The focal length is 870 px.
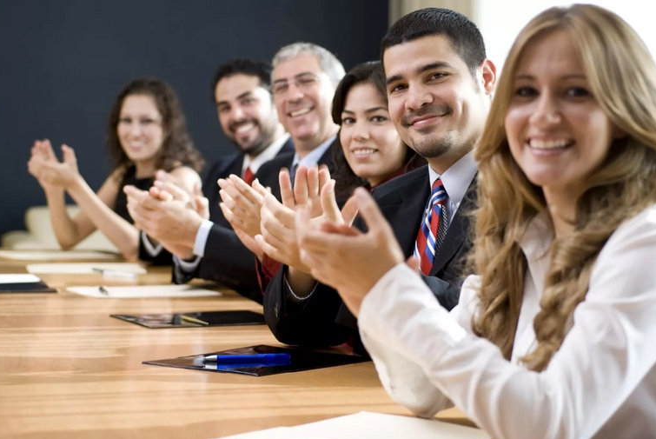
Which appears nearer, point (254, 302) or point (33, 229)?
point (254, 302)

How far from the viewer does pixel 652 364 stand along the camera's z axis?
1.03 meters

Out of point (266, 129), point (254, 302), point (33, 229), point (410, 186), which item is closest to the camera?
point (410, 186)

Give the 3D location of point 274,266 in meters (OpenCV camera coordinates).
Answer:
(-0.16, 0.14, 2.53)

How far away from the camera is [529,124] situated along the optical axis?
3.72ft

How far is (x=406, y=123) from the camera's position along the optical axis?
6.88ft

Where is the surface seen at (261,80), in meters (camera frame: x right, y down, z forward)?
(-0.34, -0.71, 4.42)

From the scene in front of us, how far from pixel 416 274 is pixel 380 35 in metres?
5.46

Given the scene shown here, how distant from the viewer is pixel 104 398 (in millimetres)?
1421

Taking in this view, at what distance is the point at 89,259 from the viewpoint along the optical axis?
4.18 meters

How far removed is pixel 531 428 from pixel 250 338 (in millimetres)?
1139

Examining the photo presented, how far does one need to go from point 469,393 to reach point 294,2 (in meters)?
5.59

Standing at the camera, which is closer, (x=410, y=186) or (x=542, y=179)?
(x=542, y=179)

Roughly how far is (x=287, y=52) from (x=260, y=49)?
2.72 meters

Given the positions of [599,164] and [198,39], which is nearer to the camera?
[599,164]

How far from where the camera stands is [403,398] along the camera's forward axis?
1309mm

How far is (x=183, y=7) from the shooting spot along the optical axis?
6.15m

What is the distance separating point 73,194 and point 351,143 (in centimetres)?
207

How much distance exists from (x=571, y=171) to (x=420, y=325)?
29 cm

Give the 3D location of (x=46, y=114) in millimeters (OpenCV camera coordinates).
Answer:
(-1953, -730, 6013)

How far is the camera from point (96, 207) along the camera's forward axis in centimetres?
417

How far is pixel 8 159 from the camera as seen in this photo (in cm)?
599

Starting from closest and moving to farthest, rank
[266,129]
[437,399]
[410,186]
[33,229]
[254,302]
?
[437,399] → [410,186] → [254,302] → [266,129] → [33,229]
